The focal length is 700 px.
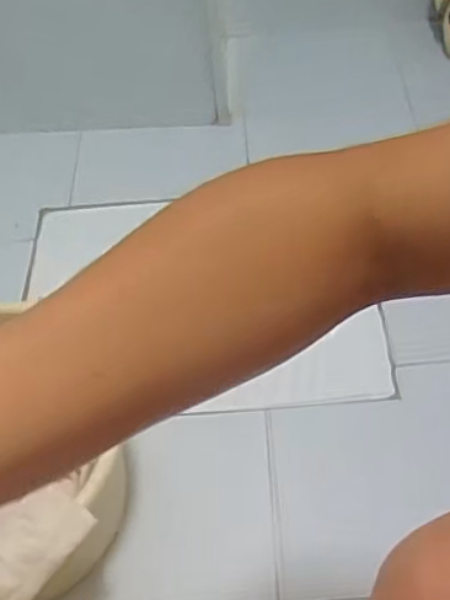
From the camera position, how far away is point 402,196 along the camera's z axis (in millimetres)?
263

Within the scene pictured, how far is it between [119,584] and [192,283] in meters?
0.618

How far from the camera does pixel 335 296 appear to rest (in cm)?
27.3

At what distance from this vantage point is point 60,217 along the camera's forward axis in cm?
120.3

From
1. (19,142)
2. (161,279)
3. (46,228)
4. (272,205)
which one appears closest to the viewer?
(161,279)

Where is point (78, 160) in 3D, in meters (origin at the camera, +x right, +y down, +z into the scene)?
(-0.276, -0.262, 1.365)

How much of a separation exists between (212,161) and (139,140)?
16.1 cm

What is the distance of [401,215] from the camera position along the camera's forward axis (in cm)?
26.3

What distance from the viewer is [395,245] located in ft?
0.877

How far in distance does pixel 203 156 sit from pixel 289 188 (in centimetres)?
116.5

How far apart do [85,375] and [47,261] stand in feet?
3.431

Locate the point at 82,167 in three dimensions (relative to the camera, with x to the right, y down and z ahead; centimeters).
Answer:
(-26.9, -25.0, 137.2)

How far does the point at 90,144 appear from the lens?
1.351m

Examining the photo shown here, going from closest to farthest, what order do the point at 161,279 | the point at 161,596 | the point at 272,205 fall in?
the point at 161,279
the point at 272,205
the point at 161,596

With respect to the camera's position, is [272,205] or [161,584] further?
[161,584]

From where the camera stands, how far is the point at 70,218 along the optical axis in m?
1.205

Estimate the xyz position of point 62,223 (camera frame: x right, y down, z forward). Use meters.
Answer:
(-0.272, -0.127, 1.204)

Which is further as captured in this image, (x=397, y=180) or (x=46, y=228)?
(x=46, y=228)

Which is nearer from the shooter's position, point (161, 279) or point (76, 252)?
point (161, 279)

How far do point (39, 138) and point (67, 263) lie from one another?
27.6 cm

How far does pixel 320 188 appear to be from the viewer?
25.8 centimetres

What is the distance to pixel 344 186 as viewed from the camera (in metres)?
0.262
